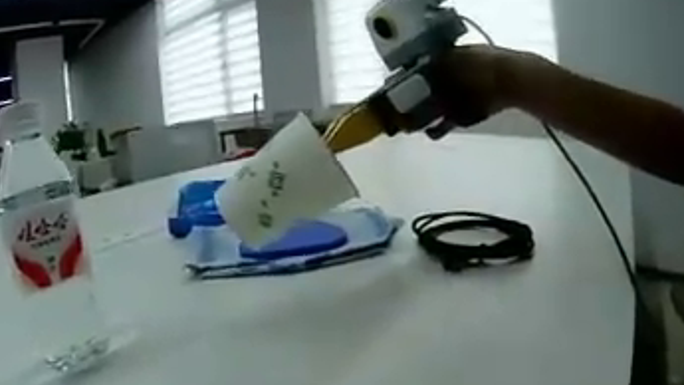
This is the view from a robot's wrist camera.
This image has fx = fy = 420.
[request] Suppose a hand passes sideways just in front of the lens, blocking the paper cup earlier than the bottle at pixel (40, 229). From which side, left or right, did it enter?
[reply] Right.
[request] Counting sideways only, which of the paper cup or the bottle at pixel (40, 229) sits farther from the right side of the frame?
[reply] The bottle.
